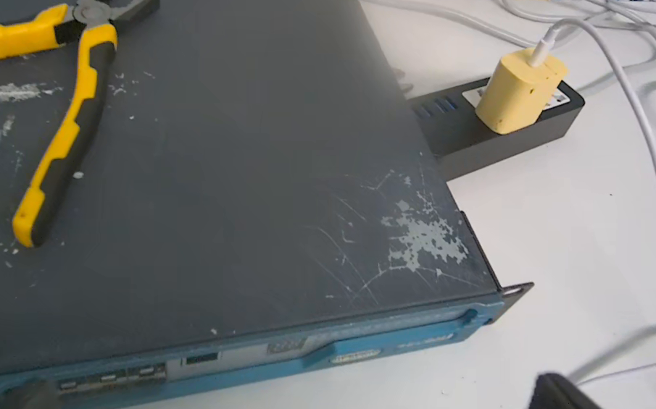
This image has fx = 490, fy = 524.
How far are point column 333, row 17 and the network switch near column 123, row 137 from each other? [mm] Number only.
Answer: 166
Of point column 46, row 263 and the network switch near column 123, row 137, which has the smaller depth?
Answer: point column 46, row 263
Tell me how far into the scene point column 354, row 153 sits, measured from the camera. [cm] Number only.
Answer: 26.3
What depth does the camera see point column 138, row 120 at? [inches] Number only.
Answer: 9.5
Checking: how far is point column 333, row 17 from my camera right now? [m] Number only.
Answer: 0.325
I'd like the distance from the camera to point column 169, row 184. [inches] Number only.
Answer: 8.9
